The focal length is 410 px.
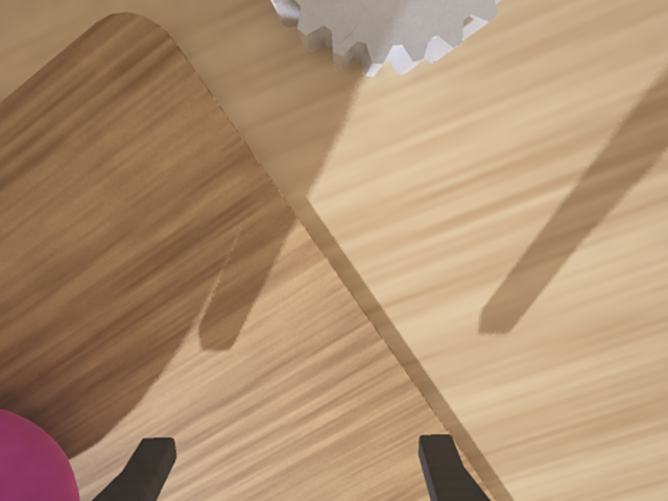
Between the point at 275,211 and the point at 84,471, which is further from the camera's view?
the point at 84,471

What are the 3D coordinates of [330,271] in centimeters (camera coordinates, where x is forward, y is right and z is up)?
(10.5, -0.1, -0.6)

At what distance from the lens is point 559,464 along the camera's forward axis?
0.124m

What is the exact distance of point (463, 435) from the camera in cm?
12.1

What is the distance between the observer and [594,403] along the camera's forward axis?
0.118 m

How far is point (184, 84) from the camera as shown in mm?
92

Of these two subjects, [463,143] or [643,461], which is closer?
[463,143]

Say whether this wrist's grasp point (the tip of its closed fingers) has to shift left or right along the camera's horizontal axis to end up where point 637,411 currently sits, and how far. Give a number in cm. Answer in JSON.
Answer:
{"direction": "right", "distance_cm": 9.9}

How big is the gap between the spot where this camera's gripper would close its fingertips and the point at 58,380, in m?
0.070

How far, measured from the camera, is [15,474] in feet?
0.286

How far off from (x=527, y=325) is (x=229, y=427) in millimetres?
90

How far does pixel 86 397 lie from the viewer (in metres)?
0.116

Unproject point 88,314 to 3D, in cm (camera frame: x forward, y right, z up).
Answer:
(10.8, -6.6, -1.7)

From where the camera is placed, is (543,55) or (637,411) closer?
(543,55)

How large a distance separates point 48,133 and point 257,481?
11.1 centimetres

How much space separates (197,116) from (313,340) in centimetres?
6.4

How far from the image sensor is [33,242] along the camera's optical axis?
0.103 m

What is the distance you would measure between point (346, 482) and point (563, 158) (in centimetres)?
11.0

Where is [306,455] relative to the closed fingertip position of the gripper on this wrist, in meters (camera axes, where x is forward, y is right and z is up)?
(0.014, 0.001, -0.010)

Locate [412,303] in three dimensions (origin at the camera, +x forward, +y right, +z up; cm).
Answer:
(10.9, 2.1, -1.4)

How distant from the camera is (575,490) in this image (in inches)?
5.00

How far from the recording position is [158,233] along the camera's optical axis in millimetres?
102

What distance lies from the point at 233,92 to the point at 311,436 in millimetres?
96

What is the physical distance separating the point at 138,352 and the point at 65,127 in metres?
0.060
